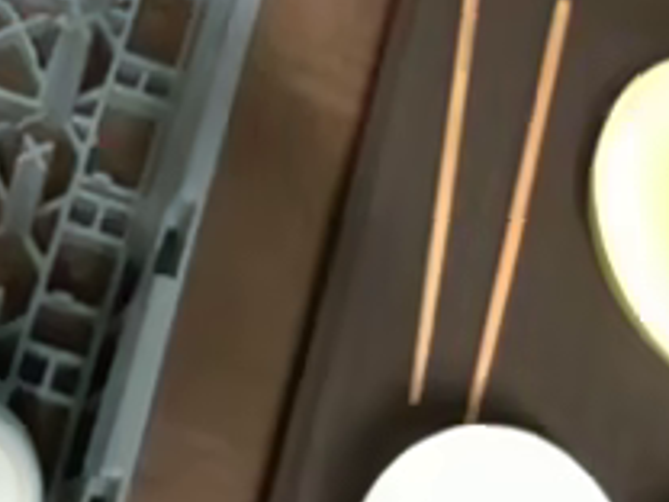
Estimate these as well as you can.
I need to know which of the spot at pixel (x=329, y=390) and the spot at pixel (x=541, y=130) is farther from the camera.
spot at pixel (x=541, y=130)
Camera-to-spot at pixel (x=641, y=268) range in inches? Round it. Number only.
20
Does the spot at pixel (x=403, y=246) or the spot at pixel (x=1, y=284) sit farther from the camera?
spot at pixel (x=403, y=246)
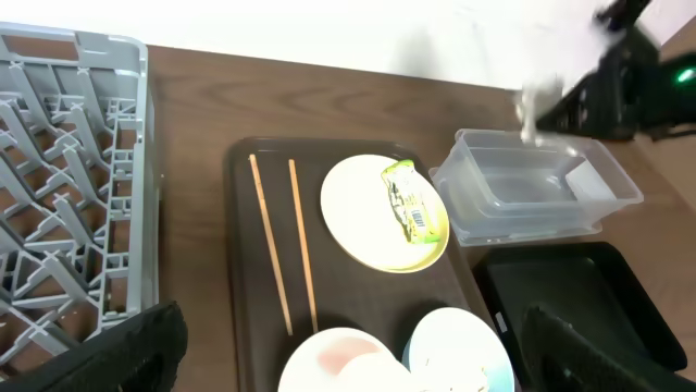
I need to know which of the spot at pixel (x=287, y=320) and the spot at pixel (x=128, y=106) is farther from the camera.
spot at pixel (x=128, y=106)
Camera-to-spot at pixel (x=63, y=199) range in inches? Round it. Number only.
11
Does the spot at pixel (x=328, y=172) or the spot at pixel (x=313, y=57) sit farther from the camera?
spot at pixel (x=313, y=57)
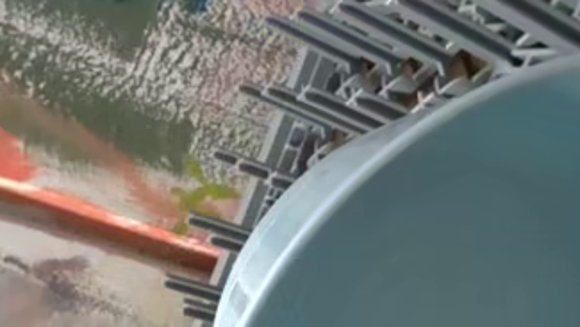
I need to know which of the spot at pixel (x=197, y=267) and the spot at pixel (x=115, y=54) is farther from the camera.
spot at pixel (x=197, y=267)
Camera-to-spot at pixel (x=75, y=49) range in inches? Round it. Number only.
19
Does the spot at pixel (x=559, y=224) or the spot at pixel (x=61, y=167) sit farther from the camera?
spot at pixel (x=61, y=167)
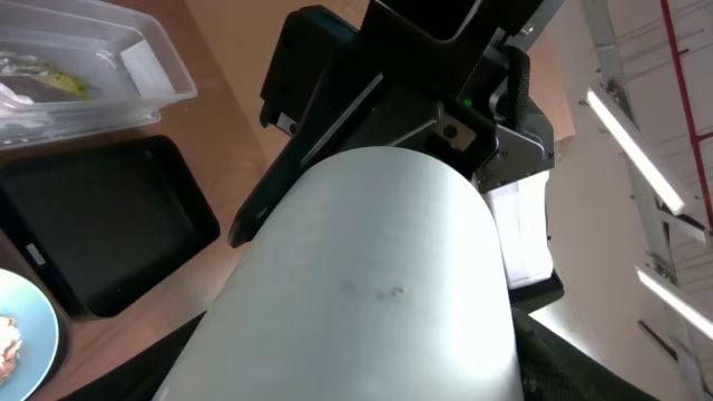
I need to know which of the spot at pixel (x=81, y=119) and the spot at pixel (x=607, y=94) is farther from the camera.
spot at pixel (x=607, y=94)
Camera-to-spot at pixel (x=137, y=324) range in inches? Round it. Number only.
17
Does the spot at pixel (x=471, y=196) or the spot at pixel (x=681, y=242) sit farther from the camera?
spot at pixel (x=681, y=242)
